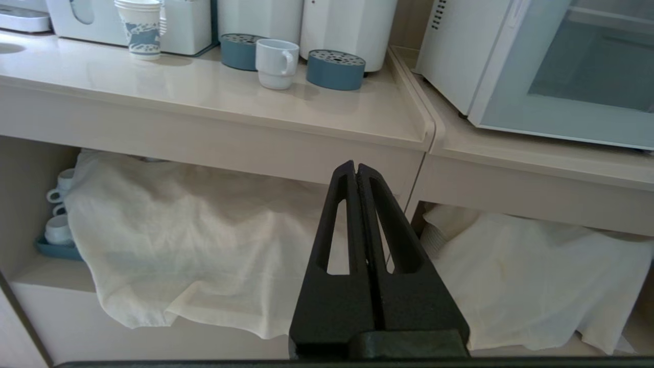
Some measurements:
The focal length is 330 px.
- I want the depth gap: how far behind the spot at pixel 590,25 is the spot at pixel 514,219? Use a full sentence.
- The camera's distance to the spot at pixel 514,219 is greater than its distance to the spot at pixel 590,25 by 8.9in.
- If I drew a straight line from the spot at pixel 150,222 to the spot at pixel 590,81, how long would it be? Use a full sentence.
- As the crow flies, the spot at pixel 150,222 to the spot at pixel 590,81 is 35.3in.
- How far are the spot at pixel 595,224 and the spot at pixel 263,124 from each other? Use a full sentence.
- The spot at pixel 595,224 and the spot at pixel 263,124 sit about 23.0in from each other.
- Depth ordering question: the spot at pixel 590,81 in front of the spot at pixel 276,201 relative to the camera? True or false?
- true
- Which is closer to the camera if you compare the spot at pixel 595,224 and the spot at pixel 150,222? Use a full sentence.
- In the depth comparison of the spot at pixel 595,224 and the spot at pixel 150,222, the closer one is the spot at pixel 595,224.
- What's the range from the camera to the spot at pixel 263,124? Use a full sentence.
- Relative to the camera, the spot at pixel 263,124 sits at a depth of 19.9in.
